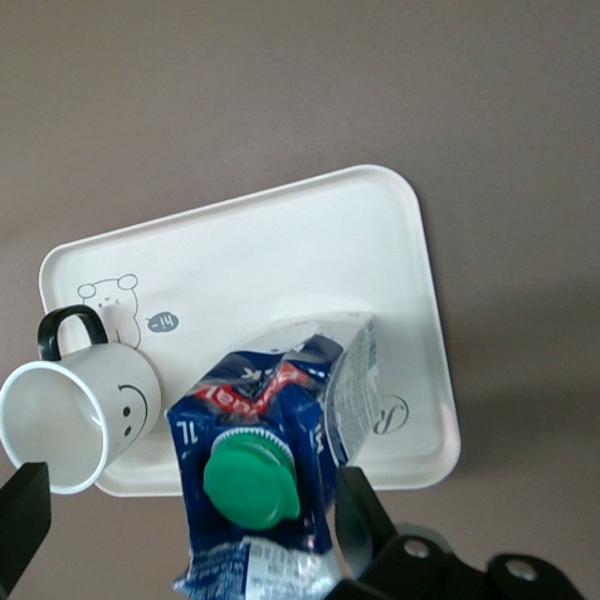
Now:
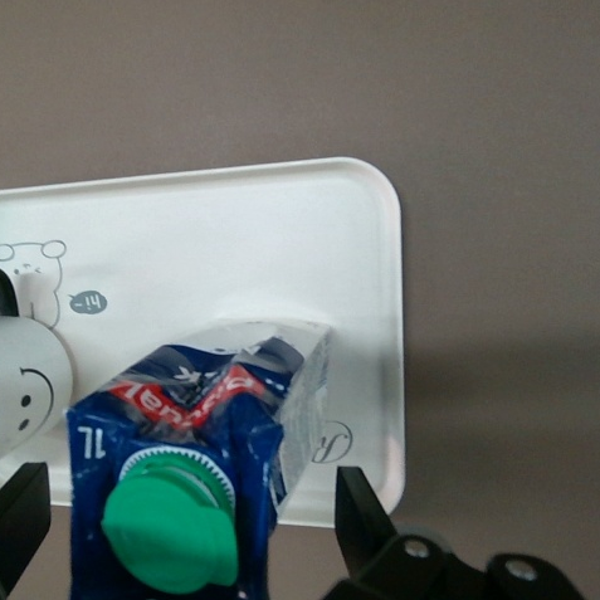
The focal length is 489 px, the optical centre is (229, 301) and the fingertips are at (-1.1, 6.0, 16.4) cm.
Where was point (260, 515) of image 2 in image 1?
[312, 468]
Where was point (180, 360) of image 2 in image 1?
[244, 363]
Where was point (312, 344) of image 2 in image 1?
[352, 333]
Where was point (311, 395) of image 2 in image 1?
[362, 376]
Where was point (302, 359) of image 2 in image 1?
[341, 348]
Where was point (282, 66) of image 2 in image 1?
[295, 93]
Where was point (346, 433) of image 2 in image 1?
[402, 405]
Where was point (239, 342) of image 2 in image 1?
[289, 342]
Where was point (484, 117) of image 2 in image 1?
[484, 106]
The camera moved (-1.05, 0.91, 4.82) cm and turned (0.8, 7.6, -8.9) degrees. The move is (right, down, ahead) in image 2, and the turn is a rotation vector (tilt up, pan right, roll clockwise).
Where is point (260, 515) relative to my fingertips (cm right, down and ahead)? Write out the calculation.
Same point in image 1: (312, 468)
Lens distortion: small
Corrected for the turn = (312, 468) rotated by (-0.8, -7.6, 8.9) degrees = (220, 480)
Shift in x = 220 - 260 = -40 px
Pixels from centre = 220 - 229 = -9 px
Depth = (focal length * move right - pixels from centre * move ahead) / shift = (489 * (-1.05) - (-9) * 4.82) / (-40) = (-513.45 - (-43.38)) / (-40) = -470.07 / (-40) = 11.8 cm
Right of the camera = (x - centre x) * depth / focal length = (260 - 229) * 11.8 / 489 = 0.7 cm
Down from the camera = (y - centre y) * depth / focal length = (515 - 301) * 11.8 / 489 = 5.2 cm
From the fingertips = (right, down, depth) - fingertips = (0.7, 5.2, 11.8) - (-1.1, 6.0, 16.4) = (1.8, -0.8, -4.6) cm
Between the fingers? maybe
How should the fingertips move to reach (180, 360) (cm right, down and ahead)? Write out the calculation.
Same point in image 1: (244, 363)
Lens distortion: small, but the point shifts too little to triangulate reliably
Depth by eye: about 18.8 cm
Right of the camera = (x - centre x) * depth / focal length = (180 - 229) * 18.8 / 489 = -1.9 cm
Down from the camera = (y - centre y) * depth / focal length = (360 - 301) * 18.8 / 489 = 2.3 cm
From the fingertips = (right, down, depth) - fingertips = (-1.9, 2.3, 18.8) - (-1.1, 6.0, 16.4) = (-0.8, -3.7, 2.4) cm
Between the fingers? no
